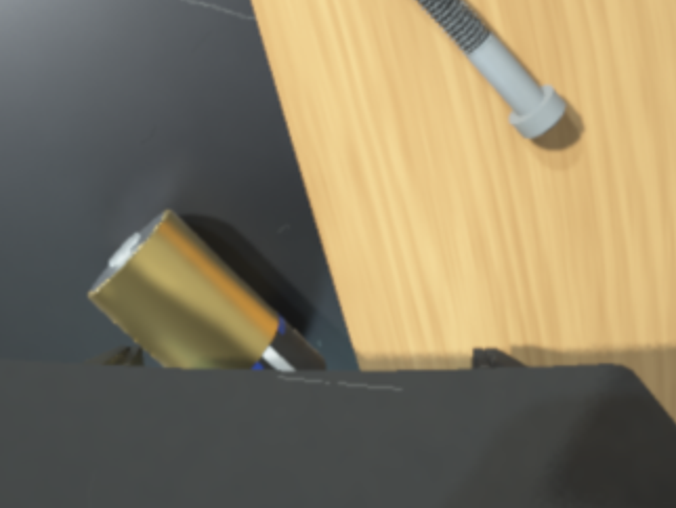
Question: Pick the nearer of pixel column 515, row 324 and the battery at pixel column 194, row 305.
Answer: the battery at pixel column 194, row 305

Question: Camera-to-bolt at pixel column 479, row 45 range, in millimetres? A rough figure will do. Spell it out.
Answer: one hundred twenty-five millimetres

Question: Depth estimate for pixel column 603, row 61, please. Answer in millimetres. A rough figure will do. Spell it out.
Answer: one hundred thirty-six millimetres

Question: Now find how far the bolt at pixel column 479, row 45 is from the battery at pixel column 194, row 305. Answer in millimetres. A rough figure will do. Spell it out.
Answer: seventy-eight millimetres

Question: Could you estimate how far pixel column 82, row 158 is from the camera, in millimetres? A rough figure will do. Spell it out.
Answer: one hundred thirty-seven millimetres

Question: Where along the depth axis is pixel column 628, row 137, counting from the camera, in millimetres? A rough figure will do. Spell it out.
Answer: one hundred forty-three millimetres

